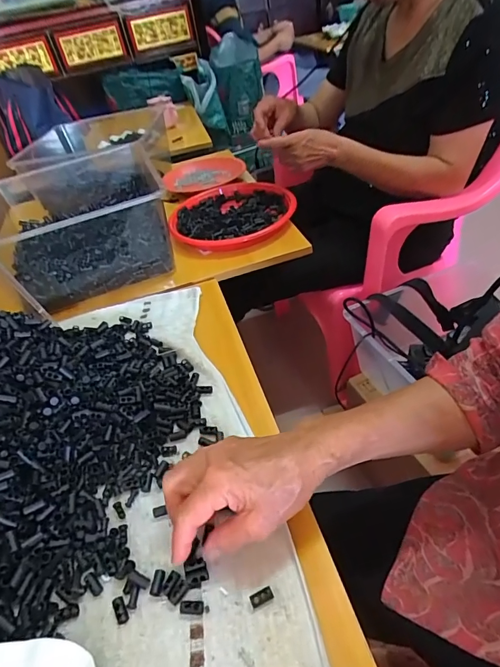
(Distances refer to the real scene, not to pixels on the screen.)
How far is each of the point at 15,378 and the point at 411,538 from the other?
45.4cm

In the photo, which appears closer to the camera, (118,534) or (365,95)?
(118,534)

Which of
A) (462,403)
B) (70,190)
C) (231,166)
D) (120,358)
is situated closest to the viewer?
(462,403)

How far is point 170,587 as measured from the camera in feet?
1.108

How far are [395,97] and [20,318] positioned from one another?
748 millimetres

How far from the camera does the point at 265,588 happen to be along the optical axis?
327 millimetres

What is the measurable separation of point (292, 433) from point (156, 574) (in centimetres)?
16.2

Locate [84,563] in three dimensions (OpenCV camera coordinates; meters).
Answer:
(-0.144, 0.200, 0.361)

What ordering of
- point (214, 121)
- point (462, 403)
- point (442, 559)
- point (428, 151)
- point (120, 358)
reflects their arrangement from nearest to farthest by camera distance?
point (462, 403)
point (442, 559)
point (120, 358)
point (428, 151)
point (214, 121)

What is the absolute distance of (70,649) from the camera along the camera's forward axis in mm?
301

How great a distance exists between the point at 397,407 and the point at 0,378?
0.407 meters

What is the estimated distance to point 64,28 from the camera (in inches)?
82.41

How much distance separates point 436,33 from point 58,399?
827 mm

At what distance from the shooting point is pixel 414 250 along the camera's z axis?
2.761ft

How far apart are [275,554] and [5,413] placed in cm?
30.1

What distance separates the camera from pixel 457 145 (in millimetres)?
747

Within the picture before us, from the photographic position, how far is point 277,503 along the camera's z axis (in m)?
0.313

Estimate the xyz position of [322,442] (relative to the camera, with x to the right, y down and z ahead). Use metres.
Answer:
(0.057, 0.086, 0.326)

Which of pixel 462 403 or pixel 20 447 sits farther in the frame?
pixel 20 447

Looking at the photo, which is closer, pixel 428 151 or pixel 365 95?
pixel 428 151

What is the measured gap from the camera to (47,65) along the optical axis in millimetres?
1720

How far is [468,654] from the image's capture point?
1.141 ft

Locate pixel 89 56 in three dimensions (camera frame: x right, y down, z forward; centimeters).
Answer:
(-70.1, -120.5, 180.4)
